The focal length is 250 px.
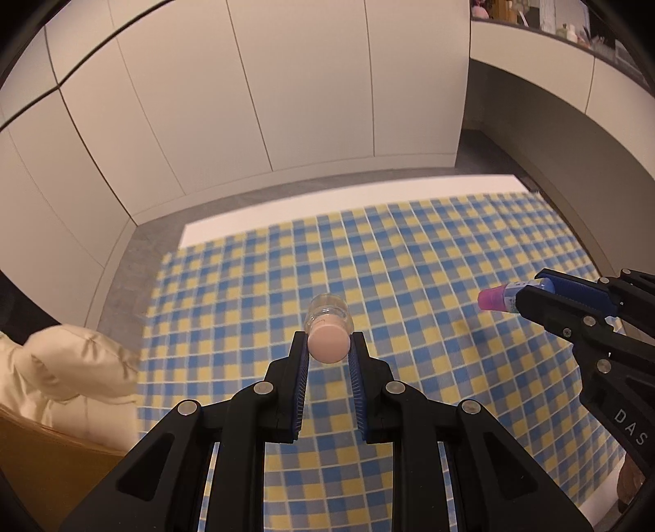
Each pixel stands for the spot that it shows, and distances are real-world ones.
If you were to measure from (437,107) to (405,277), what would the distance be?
1041mm

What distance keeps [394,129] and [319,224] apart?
36.45 inches

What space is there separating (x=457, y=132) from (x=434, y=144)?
0.460 ft

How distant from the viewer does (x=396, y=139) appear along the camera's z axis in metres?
0.983

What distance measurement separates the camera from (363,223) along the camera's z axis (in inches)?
11.16

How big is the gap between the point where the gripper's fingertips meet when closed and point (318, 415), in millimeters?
84

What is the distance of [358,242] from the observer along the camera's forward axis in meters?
0.268

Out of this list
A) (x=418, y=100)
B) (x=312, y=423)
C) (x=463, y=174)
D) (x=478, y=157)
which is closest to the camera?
(x=312, y=423)

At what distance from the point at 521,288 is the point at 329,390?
0.508ft

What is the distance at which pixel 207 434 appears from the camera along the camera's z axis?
65 millimetres

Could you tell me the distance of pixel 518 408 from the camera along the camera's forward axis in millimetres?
148

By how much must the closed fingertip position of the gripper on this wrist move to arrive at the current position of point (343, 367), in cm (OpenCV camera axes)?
(1.4, 3.8, 6.5)

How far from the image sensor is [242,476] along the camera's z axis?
0.145ft

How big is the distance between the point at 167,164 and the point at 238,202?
0.418 meters

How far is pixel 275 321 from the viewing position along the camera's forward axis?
0.226 m

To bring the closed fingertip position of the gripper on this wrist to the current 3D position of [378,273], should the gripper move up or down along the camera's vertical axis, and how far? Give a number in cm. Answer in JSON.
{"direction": "up", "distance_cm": 3.8}

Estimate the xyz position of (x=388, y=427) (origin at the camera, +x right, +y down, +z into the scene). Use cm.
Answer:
(2.0, 4.9, 7.0)

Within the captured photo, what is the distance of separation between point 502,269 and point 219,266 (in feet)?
1.048

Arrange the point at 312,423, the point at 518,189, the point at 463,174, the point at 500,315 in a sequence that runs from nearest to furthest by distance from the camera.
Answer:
the point at 312,423
the point at 500,315
the point at 518,189
the point at 463,174

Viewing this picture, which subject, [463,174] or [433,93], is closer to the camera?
[433,93]

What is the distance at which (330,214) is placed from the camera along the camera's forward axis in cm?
29.8

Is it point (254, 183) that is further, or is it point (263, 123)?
point (254, 183)

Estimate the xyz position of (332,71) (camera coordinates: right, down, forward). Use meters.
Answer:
(0.022, -0.774, 0.709)

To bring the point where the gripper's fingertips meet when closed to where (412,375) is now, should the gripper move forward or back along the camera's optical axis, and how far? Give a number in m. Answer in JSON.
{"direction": "forward", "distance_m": 0.053}

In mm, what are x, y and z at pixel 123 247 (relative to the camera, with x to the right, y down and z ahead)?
(-1120, -166, 1052)

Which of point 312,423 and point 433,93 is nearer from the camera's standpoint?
point 312,423

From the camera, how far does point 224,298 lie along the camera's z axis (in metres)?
0.246
